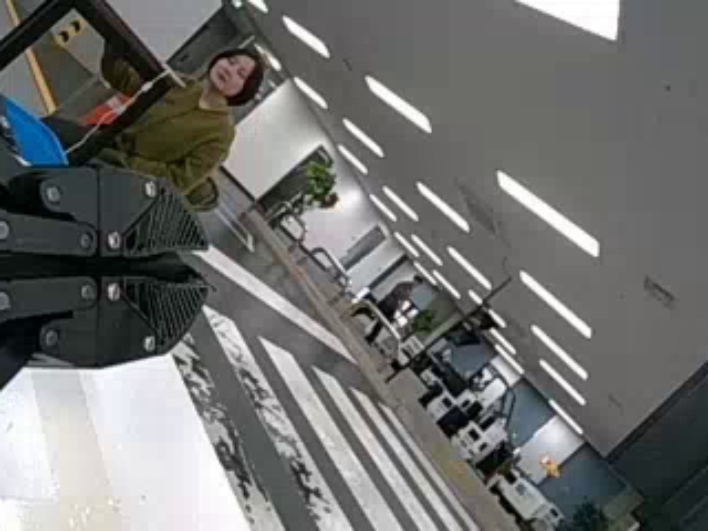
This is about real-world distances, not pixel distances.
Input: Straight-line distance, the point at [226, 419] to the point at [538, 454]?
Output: The straight-line distance between the point at [226, 419] and the point at [538, 454] is 799.8 cm.
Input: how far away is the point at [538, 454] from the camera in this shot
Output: The camera sees the point at [538, 454] at a depth of 877.2 cm.
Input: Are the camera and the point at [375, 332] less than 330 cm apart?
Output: No
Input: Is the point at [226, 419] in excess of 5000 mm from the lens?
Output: No
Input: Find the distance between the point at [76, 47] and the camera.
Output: From the viewpoint of this photo, the point at [76, 47] is 435.1 cm away.
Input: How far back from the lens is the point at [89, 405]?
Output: From the lens, the point at [89, 405] is about 41.5 cm away.
